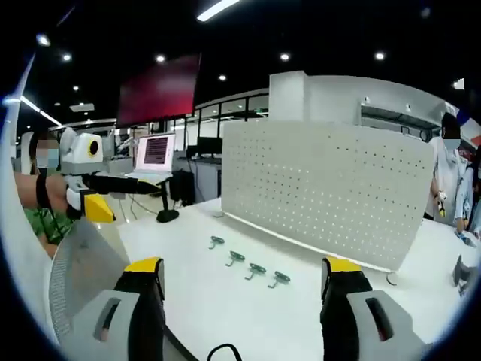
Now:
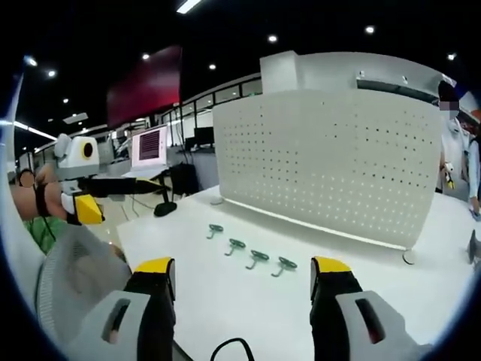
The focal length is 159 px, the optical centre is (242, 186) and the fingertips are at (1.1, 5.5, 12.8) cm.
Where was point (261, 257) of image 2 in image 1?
[259, 270]
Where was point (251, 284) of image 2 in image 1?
[248, 295]
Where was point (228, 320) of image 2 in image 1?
[226, 327]
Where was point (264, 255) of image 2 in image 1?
[262, 268]
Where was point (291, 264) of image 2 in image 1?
[285, 277]
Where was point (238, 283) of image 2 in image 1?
[236, 293]
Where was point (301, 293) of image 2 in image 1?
[293, 305]
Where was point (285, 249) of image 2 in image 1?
[280, 264]
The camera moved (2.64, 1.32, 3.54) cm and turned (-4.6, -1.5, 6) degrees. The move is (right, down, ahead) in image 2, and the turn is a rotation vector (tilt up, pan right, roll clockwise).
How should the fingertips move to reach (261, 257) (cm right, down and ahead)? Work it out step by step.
Same point in image 1: (259, 270)
Lens distortion: small
With the camera's turn undone = (259, 270) rotated by (4.6, 1.5, -6) degrees = (270, 252)
Disparity in x = 270 − 261 = 9 px, too small to triangulate
Depth by eye ≈ 31.8 cm
Right of the camera ≈ 4.1 cm
Down from the camera ≈ 15.5 cm
Offset = (right, down, depth) − fingertips = (4.1, 15.5, 31.8) − (1.1, 5.5, 12.8) = (3.0, 10.0, 19.0) cm
Between the fingers? no
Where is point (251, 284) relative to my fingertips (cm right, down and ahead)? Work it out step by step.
Same point in image 1: (248, 295)
Lens distortion: too large to triangulate
Depth by eye ≈ 25.8 cm
Right of the camera ≈ 1.6 cm
Down from the camera ≈ 18.6 cm
Offset = (right, down, depth) − fingertips = (1.6, 18.6, 25.8) − (1.1, 5.5, 12.8) = (0.5, 13.1, 13.0) cm
Between the fingers? no
